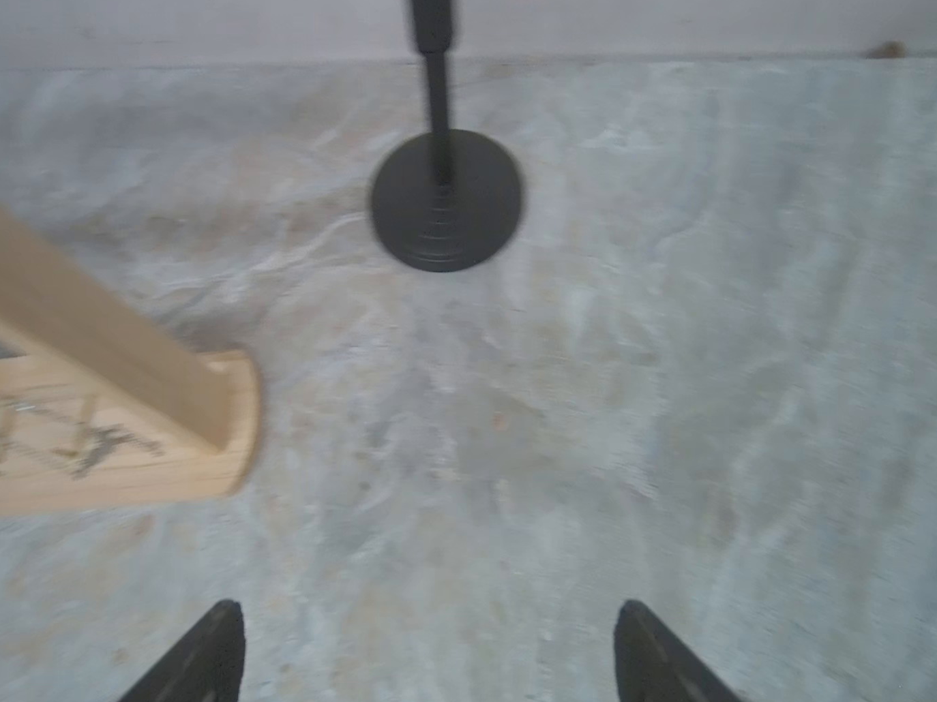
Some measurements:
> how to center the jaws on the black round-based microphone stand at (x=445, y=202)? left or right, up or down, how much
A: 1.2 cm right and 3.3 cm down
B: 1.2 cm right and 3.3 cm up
B
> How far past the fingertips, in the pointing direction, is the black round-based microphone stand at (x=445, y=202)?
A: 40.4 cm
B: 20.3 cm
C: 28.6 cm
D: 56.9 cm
C
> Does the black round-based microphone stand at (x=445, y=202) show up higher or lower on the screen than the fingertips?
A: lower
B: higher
B
